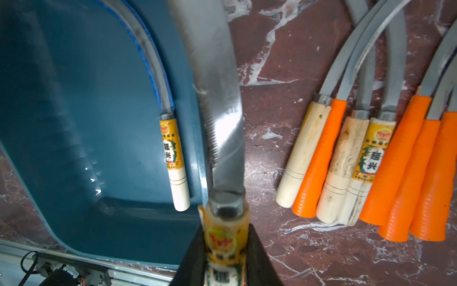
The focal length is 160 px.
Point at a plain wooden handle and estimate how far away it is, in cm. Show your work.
Location: (318, 112)
Endpoints: (281, 206), (321, 104)
Size in the image = √((321 − 281)² + (206 − 104)²) = 110 px
True size ≈ 12.6 cm
Distance from the camera = focal length × true size / size in the image = 160 × 12.6 / 110 = 18.3 cm
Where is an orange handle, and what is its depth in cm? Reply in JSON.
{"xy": [303, 209], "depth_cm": 21.2}
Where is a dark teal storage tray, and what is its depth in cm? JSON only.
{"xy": [81, 136], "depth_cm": 25.2}
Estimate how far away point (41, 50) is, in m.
0.213
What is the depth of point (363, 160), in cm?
18.1
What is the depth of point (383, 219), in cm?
19.5
